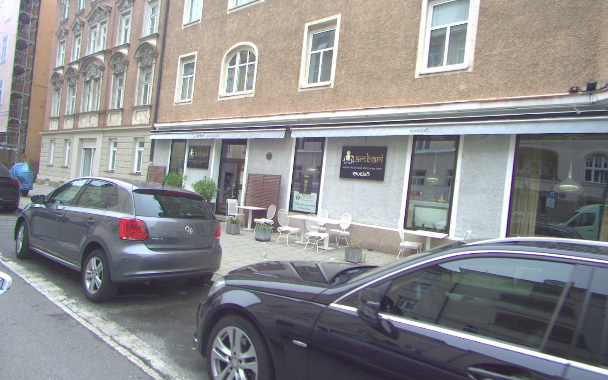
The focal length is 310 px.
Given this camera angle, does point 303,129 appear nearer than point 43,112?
Yes

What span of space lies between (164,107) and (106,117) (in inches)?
230

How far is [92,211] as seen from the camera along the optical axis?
3.98m

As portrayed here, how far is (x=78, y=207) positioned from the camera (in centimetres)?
425

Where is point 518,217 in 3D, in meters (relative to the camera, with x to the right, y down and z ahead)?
(4.94, 0.42, 7.24)

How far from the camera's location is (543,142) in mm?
7279

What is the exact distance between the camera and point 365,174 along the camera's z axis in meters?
8.88

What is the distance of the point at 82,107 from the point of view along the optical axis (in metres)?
19.7

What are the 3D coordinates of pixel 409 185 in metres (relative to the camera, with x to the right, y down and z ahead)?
(2.72, -0.33, 8.17)

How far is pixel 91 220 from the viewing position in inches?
153

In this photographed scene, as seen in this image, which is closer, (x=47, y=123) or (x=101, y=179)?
(x=101, y=179)

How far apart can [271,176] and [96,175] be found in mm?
13178

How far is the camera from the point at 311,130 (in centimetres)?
969

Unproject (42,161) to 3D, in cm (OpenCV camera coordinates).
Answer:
(-1968, -271, 2336)

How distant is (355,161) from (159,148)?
33.5 feet

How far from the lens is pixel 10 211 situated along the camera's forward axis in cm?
960

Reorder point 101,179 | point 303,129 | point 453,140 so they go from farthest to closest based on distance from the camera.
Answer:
point 101,179, point 303,129, point 453,140

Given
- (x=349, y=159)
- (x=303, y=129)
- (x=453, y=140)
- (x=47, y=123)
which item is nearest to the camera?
(x=453, y=140)

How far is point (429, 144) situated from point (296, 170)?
4441 millimetres

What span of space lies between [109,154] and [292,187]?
13291mm

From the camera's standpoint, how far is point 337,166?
9.46 meters

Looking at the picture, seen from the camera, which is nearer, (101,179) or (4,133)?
(101,179)

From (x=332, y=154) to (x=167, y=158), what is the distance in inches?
344
